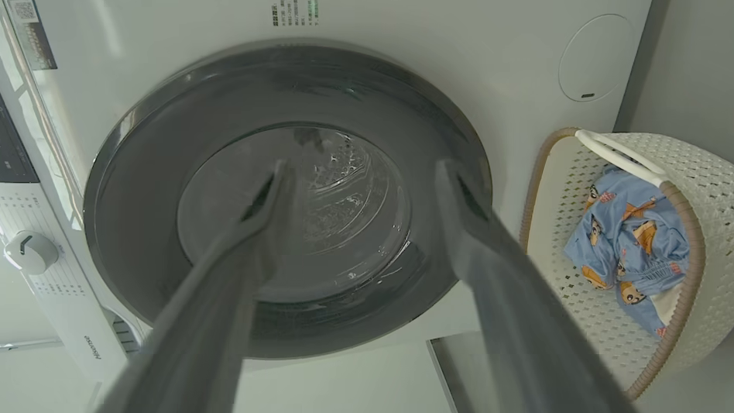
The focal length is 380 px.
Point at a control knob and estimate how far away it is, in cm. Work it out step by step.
Position in the image: (32, 251)
Edges: (12, 237), (50, 266)
Size in pixels = √((50 − 12)² + (266 − 237)²) = 48 px
Physical size ≈ 5.3 cm
Distance from the camera = focal length × physical size ÷ size in pixels = 380 × 5.3 ÷ 48 = 42.0 cm
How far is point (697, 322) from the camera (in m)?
0.328
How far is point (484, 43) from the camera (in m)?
0.416
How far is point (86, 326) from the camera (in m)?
0.524
